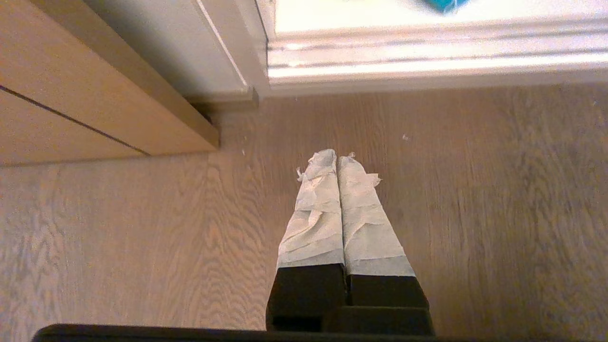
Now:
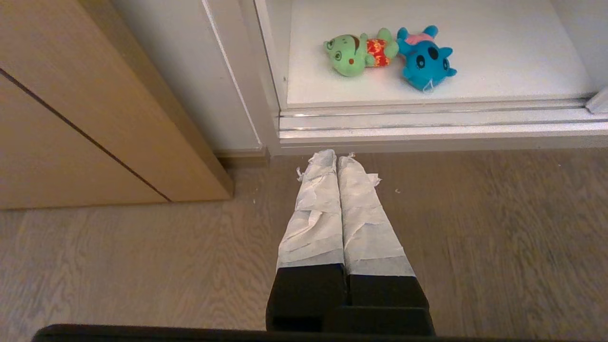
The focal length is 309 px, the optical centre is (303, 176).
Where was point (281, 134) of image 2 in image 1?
[270, 72]
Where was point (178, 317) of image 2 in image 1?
[172, 278]
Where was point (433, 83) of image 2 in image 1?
[458, 1]
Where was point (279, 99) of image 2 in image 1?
[265, 26]
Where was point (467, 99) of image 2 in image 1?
[496, 22]
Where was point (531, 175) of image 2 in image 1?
[559, 115]
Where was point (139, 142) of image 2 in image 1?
[88, 99]
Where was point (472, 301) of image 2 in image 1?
[480, 256]
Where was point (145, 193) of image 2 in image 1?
[117, 148]
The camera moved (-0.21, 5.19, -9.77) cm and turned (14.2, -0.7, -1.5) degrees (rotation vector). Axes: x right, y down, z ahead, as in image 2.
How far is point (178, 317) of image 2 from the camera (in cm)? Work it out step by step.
In image 1: (172, 278)
Lens distortion: small
With the camera's turn undone = (172, 278) rotated by (-14.2, 0.7, 1.5) degrees = (157, 368)
Disparity in y = 368 - 317 = 51 px
Pixels from centre = 368 - 176 = 192 px
Depth = (focal length * move down - pixels from centre * move ahead) / disparity = (309 * 5.19 - 192 * (-9.77)) / 51 = (1603.71 - (-1875.84)) / 51 = 3479.55 / 51 = 68.2 cm
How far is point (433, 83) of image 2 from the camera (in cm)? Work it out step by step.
In image 1: (458, 1)
Lens distortion: small
With the camera's turn undone = (458, 1) rotated by (-14.2, 0.7, 1.5) degrees = (451, 94)
Disparity in x = 451 - 433 = 18 px
Pixels from centre = 451 - 303 = 148 px
Depth = (focal length * move right - pixels from centre * move ahead) / disparity = (309 * (-0.21) - 148 * (-9.77)) / 18 = (-64.89 - (-1445.96)) / 18 = 1381.07 / 18 = 76.7 cm
